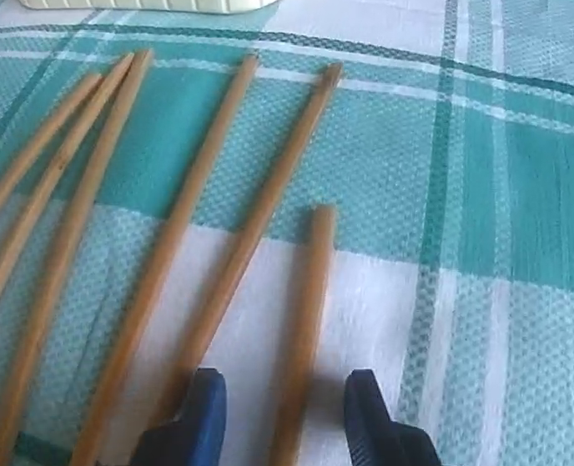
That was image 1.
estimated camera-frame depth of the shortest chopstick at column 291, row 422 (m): 0.12
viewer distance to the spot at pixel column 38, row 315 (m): 0.13
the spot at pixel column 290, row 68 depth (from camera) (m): 0.19
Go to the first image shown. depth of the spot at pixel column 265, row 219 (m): 0.15
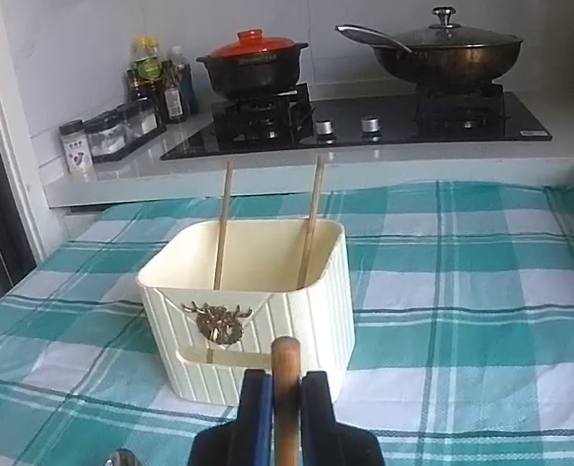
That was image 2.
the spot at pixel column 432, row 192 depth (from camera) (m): 0.76
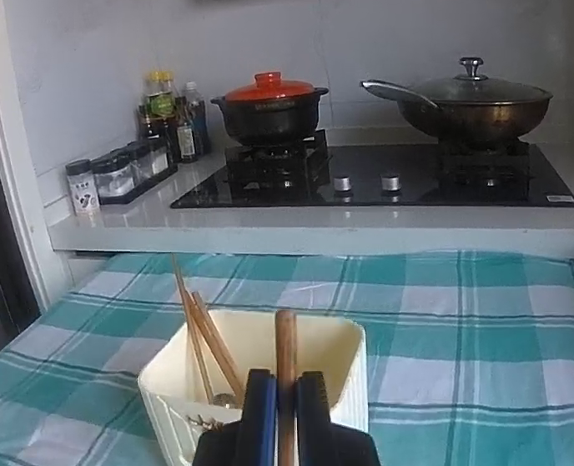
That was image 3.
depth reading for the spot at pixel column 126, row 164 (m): 1.06
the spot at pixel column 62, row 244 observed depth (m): 0.96
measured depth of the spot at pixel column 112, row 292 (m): 0.77
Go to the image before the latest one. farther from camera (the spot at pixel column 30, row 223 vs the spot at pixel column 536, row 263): spot at pixel column 30, row 223
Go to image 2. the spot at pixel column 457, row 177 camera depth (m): 0.77
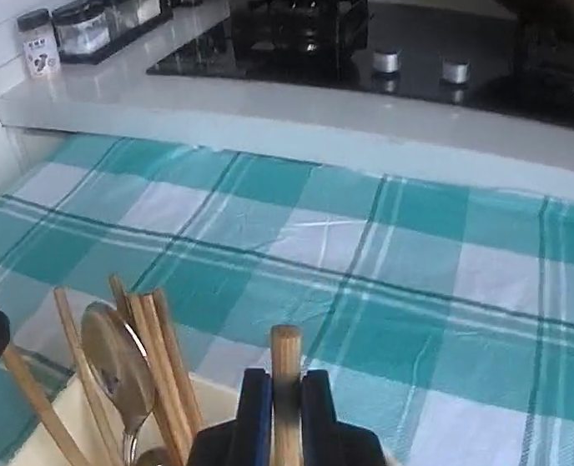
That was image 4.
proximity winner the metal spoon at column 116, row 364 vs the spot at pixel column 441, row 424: metal spoon at column 116, row 364
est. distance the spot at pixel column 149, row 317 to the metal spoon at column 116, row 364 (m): 0.03
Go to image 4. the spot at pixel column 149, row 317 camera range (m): 0.21
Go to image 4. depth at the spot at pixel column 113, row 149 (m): 0.62
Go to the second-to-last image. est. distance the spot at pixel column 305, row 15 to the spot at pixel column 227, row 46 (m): 0.23
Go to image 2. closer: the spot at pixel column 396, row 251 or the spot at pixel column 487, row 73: spot at pixel column 396, row 251
